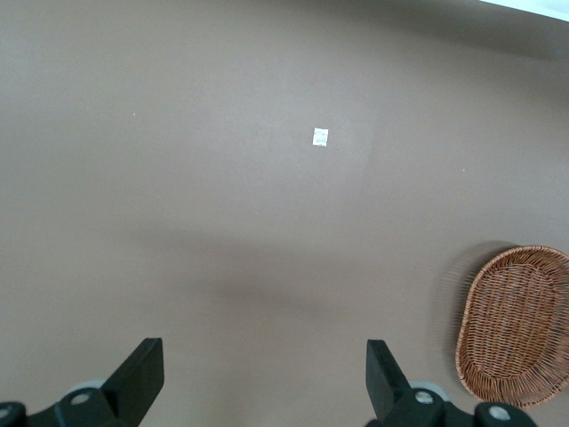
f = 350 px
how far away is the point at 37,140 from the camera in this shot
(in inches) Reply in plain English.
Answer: The point at 37,140 appears at a camera distance of 22.5 in.
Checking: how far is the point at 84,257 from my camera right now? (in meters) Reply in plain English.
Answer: Measured from the camera, the point at 84,257 is 0.598 m away.
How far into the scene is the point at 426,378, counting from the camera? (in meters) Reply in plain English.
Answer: The depth of the point at 426,378 is 0.669 m.
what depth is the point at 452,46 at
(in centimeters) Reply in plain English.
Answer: Seen from the camera, the point at 452,46 lies at a depth of 57.1 cm.
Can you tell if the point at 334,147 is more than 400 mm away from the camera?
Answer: Yes.
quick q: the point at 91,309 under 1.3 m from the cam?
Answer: Yes.
